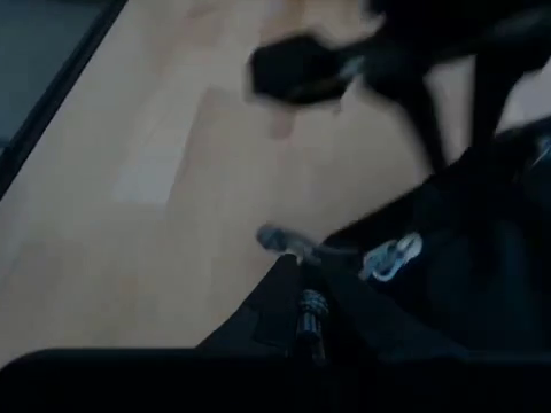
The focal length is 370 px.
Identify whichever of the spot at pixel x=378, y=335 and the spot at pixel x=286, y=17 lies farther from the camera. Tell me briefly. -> The spot at pixel x=286, y=17 is the more distant one.
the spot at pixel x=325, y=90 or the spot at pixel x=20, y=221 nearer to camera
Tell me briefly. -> The spot at pixel x=325, y=90 is closer to the camera.
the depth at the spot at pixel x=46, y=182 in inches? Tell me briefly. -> Roughly 10.6 inches.
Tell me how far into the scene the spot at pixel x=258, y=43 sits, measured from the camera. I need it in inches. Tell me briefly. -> It's 14.9 inches away.
